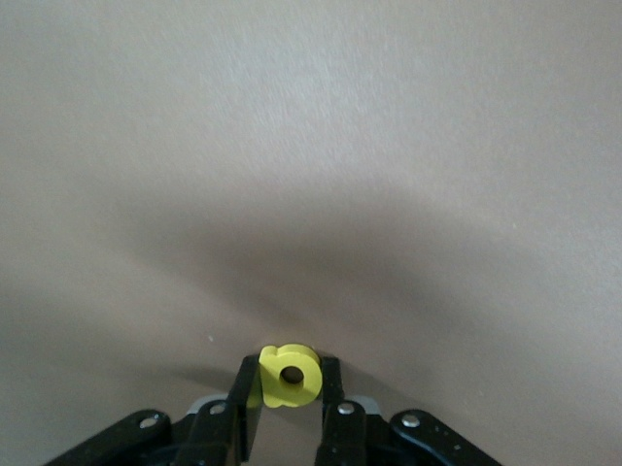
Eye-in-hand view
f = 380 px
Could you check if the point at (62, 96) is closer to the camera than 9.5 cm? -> No
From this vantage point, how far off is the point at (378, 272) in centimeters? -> 14.9 cm
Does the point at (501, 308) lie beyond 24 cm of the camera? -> No
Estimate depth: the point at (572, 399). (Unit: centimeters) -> 15.6 cm
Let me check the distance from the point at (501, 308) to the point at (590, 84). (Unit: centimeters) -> 8.8 cm
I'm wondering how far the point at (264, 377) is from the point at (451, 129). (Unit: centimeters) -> 11.9 cm
